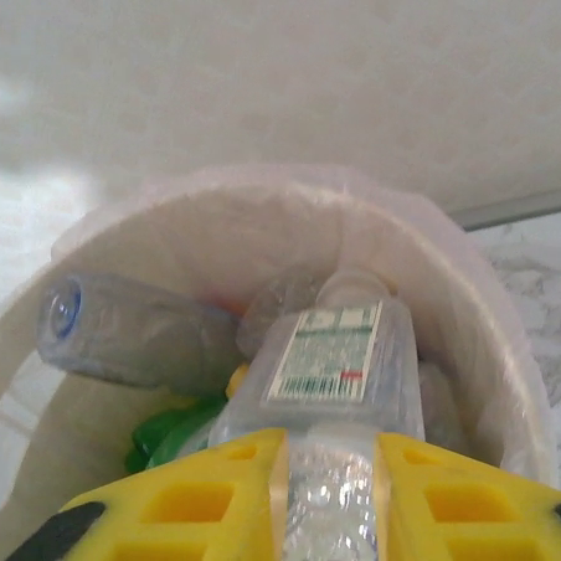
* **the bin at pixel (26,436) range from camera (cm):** 25.3
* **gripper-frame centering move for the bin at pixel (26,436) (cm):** 16.0 left, 11.4 down
